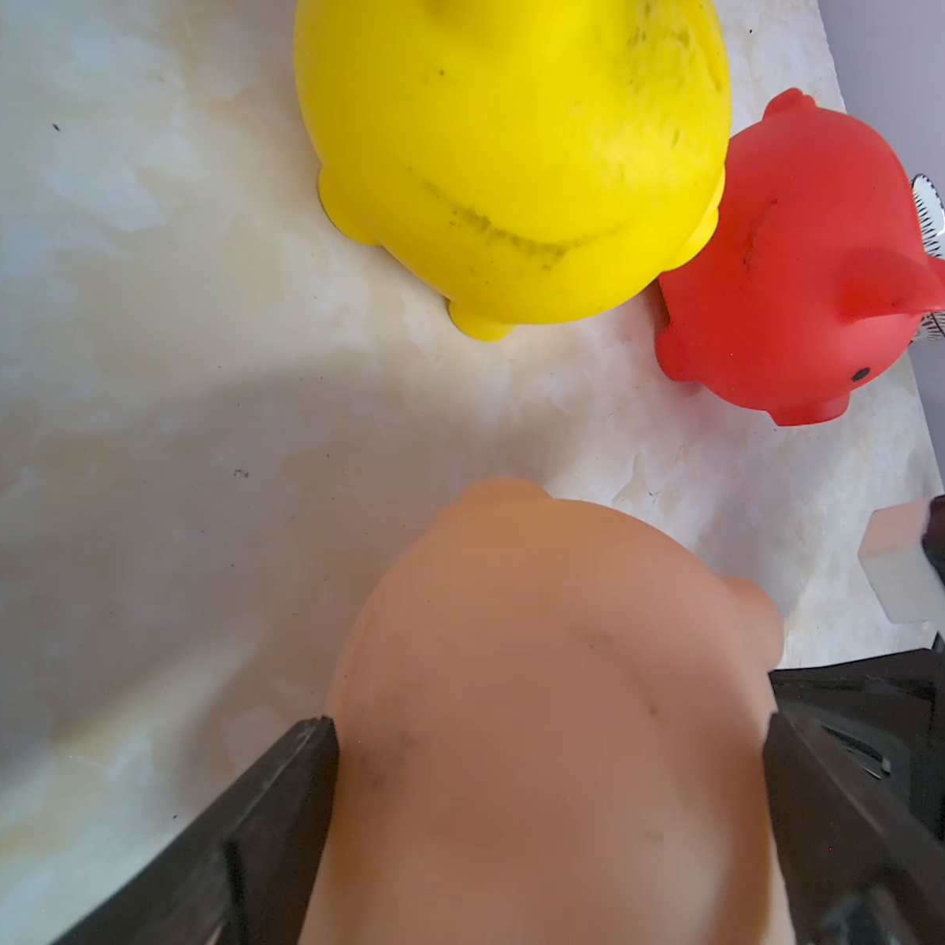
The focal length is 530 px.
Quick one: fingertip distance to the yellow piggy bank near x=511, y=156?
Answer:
10.9 cm
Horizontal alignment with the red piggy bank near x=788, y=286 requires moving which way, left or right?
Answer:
right
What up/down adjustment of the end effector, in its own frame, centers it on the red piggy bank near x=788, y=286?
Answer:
up by 5.1 cm
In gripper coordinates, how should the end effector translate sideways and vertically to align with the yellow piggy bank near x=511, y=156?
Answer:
left by 0.6 cm and up by 9.0 cm
